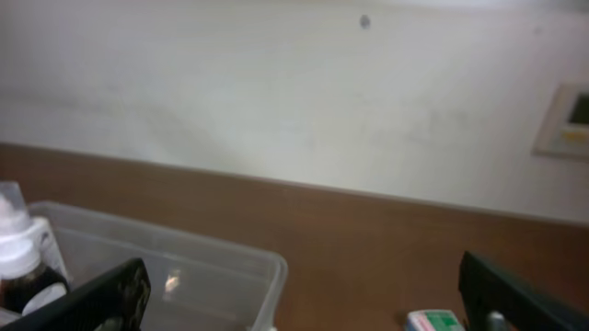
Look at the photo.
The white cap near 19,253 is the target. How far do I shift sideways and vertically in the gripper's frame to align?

The gripper should go 238 mm left and 107 mm down.

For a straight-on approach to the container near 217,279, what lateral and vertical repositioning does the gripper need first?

Jog 81 mm left and 175 mm down.

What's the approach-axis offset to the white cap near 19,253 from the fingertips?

129 mm.

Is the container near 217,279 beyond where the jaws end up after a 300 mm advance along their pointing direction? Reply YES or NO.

NO.

